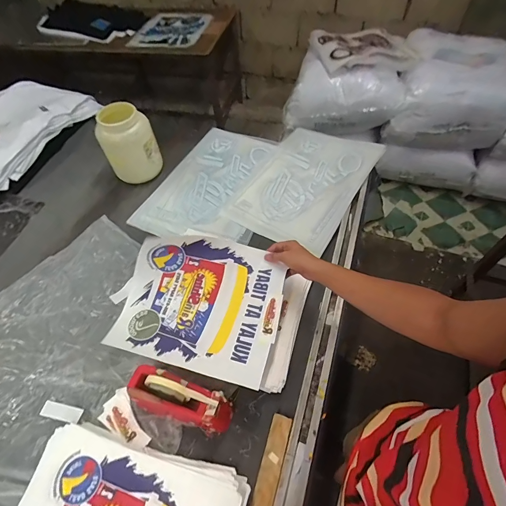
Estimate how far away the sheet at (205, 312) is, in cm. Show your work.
Opposite edges: (112, 295), (272, 344)
Physical size ≈ 37.3 cm
Apparent size = √((272 - 112)² + (344 - 295)²) = 167 px
Focal length ≈ 320 px
Depth = focal length · physical size / apparent size = 320 · 37.3 / 167 = 71.5 cm
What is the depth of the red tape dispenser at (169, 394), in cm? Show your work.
Opposite edges: (128, 381), (231, 418)
Physical size ≈ 22.0 cm
Apparent size = √((231 - 128)² + (418 - 381)²) = 109 px
Depth = focal length · physical size / apparent size = 320 · 22.0 / 109 = 64.6 cm
